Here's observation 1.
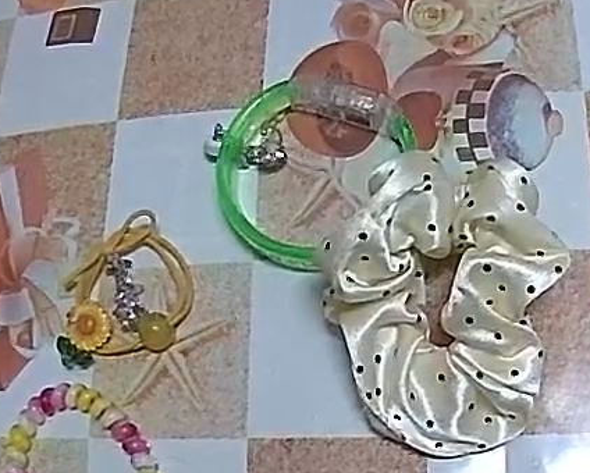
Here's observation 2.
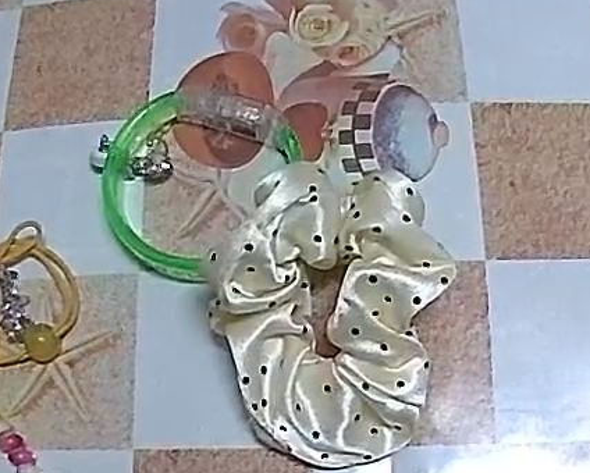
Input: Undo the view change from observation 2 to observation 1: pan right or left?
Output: right
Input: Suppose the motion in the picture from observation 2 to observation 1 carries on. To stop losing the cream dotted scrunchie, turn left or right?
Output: right
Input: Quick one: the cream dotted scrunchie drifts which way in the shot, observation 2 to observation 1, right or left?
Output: right
